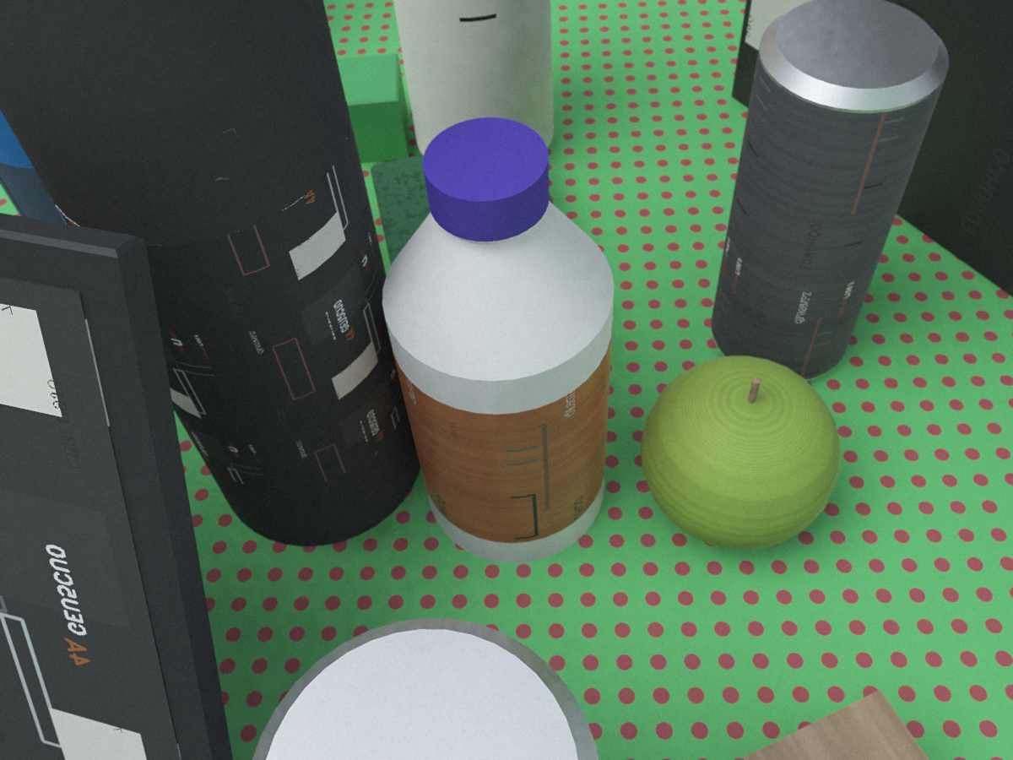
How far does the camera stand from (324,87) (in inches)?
8.69

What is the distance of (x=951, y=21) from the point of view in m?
0.350

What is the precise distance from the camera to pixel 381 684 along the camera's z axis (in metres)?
0.185

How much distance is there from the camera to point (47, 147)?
20.3 centimetres

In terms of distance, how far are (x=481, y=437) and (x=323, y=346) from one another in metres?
0.050

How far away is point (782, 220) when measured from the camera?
12.03 inches

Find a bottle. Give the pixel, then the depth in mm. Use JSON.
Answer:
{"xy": [502, 347], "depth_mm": 245}

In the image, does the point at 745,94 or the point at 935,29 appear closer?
the point at 935,29

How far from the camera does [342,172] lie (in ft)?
0.784

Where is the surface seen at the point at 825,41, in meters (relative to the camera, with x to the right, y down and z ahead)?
(0.092, -0.097, 0.278)

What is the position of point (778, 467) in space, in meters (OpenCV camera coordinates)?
(0.081, 0.026, 0.289)

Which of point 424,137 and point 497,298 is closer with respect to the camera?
point 497,298

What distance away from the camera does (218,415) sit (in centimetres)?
27.7

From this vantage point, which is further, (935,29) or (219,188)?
(935,29)

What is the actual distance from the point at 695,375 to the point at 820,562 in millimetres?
79

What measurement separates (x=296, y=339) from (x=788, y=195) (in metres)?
0.155

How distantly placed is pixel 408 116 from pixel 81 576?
321mm

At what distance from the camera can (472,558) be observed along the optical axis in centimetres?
33.4
